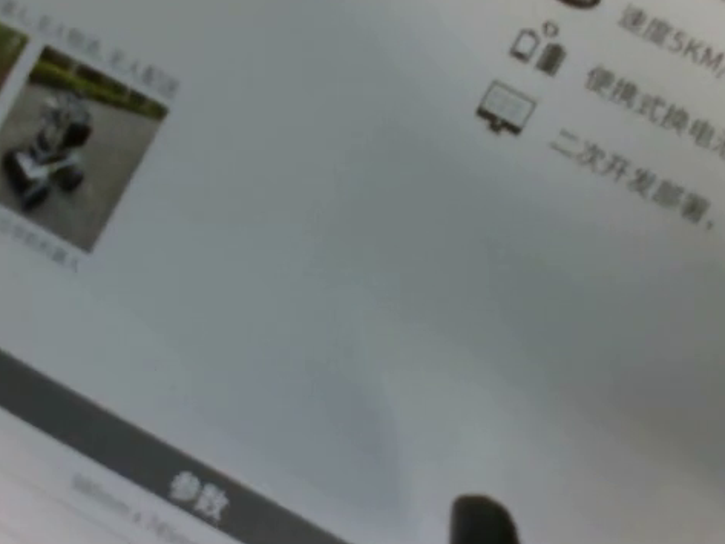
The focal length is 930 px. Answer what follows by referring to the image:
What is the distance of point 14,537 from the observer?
157 mm

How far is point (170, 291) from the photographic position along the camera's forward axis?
0.161m

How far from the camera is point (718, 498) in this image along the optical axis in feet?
0.467

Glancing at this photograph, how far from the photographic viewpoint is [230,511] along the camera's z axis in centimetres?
15.2

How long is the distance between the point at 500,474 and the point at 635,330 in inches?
1.24

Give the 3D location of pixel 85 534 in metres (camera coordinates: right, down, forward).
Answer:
(-0.047, 0.044, 0.155)

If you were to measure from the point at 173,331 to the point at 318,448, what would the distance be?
32 millimetres

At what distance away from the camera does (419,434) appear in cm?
15.1

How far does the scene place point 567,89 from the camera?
15.8 cm

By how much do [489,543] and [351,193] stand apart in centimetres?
7.6

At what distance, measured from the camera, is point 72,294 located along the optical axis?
16.4cm

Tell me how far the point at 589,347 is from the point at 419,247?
3.2cm

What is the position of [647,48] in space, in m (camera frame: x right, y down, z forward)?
(0.047, -0.037, 0.157)

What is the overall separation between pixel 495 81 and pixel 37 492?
10.5cm

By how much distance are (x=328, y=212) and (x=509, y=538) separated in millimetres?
74

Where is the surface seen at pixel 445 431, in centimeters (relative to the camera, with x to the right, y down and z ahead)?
(1.3, 2.6, 15.0)

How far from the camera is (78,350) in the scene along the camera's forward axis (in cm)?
16.1

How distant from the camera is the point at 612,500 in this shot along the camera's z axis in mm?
145
